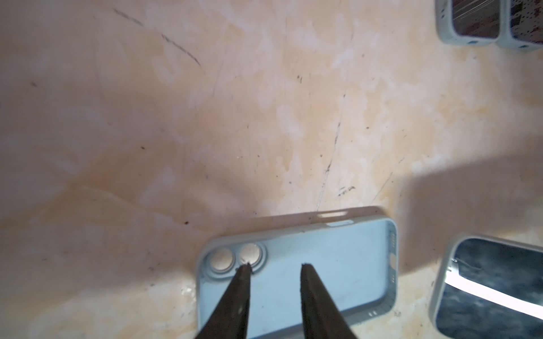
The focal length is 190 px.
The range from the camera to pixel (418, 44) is 16.5 cm.
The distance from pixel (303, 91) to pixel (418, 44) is 11.8 cm.
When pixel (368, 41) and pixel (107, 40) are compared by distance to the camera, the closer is pixel (107, 40).
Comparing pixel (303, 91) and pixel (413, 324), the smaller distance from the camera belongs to pixel (303, 91).
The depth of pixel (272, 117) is 12.8 cm.
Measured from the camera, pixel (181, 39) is 11.1 cm away.
